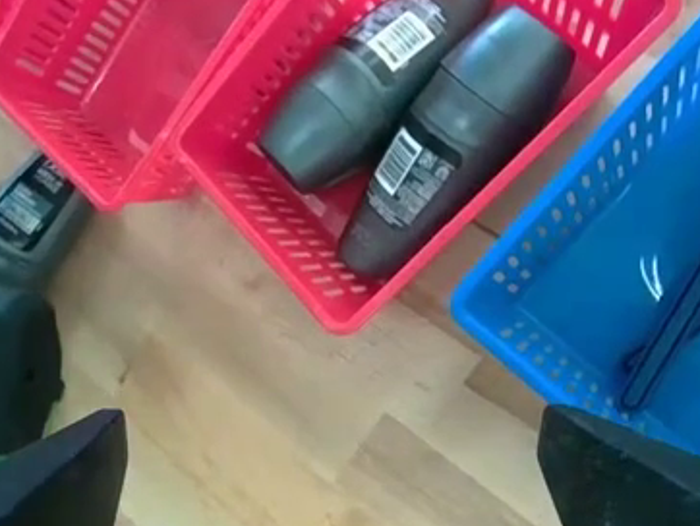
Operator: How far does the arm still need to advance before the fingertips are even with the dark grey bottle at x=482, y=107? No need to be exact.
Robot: 14 cm
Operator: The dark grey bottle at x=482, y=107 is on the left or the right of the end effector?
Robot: Right
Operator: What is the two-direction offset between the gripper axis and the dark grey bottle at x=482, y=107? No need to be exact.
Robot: Right: 6 cm, up: 5 cm
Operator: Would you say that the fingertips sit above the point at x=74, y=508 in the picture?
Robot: Yes
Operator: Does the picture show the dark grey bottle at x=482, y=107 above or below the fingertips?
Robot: Above
